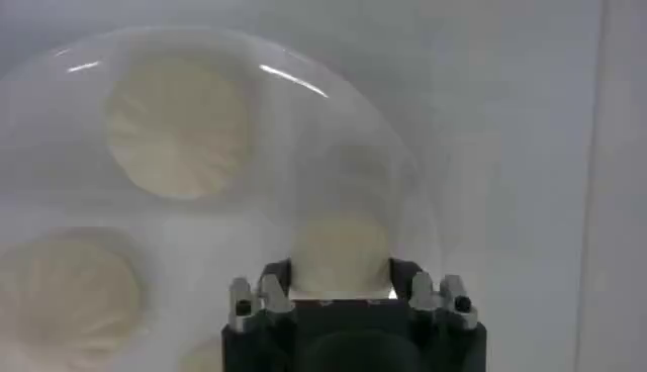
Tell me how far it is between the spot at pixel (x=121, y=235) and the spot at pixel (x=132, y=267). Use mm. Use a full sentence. The distance separating the spot at pixel (x=121, y=235) and the spot at pixel (x=132, y=267) is roughly 21 mm.
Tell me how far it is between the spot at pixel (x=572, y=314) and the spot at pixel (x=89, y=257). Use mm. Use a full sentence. The distance separating the spot at pixel (x=572, y=314) and the spot at pixel (x=89, y=257) is roughly 383 mm.
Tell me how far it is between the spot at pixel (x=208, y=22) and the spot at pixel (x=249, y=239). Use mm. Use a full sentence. The distance separating the spot at pixel (x=208, y=22) and the spot at pixel (x=249, y=239) is roughly 144 mm.
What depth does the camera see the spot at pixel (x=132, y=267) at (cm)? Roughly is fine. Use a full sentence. The depth of the spot at pixel (x=132, y=267) is 21 cm.
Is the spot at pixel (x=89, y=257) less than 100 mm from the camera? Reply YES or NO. NO
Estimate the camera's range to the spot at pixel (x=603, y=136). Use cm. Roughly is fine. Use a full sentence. Measured from the camera, the spot at pixel (x=603, y=136) is 29 cm away.
